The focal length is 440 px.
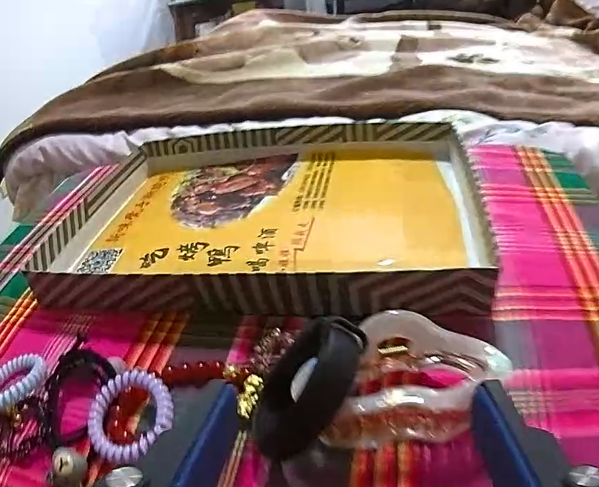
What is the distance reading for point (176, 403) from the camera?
0.22 meters

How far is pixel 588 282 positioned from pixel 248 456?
0.756 ft

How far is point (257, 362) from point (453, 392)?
10.7 centimetres

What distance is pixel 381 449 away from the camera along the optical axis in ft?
0.58

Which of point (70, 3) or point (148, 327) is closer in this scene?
point (148, 327)

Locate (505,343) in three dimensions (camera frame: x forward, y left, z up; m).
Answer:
(0.217, -0.110, -0.053)

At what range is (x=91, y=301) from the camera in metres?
0.28

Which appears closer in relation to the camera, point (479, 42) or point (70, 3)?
point (479, 42)

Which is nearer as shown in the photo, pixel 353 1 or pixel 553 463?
pixel 553 463

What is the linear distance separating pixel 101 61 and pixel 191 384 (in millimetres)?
2047

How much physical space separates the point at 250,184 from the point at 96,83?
2.248 feet

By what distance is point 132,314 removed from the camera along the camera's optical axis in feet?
0.92

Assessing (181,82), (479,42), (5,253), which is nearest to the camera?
(5,253)

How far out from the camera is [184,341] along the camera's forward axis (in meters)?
0.25

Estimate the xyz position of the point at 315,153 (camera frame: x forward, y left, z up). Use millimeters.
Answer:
(436, -15, 89)

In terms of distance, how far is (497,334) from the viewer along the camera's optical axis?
8.77 inches

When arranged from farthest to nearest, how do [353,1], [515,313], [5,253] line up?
[353,1] > [5,253] > [515,313]

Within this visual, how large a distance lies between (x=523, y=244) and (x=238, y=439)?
22.8 centimetres

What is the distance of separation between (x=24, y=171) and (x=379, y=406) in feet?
2.80

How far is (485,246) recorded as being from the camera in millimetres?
255

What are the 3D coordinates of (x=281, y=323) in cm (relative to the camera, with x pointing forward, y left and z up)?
(25.6, 1.1, -4.6)

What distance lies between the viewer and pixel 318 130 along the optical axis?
0.43 meters

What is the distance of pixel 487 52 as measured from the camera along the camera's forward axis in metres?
1.07
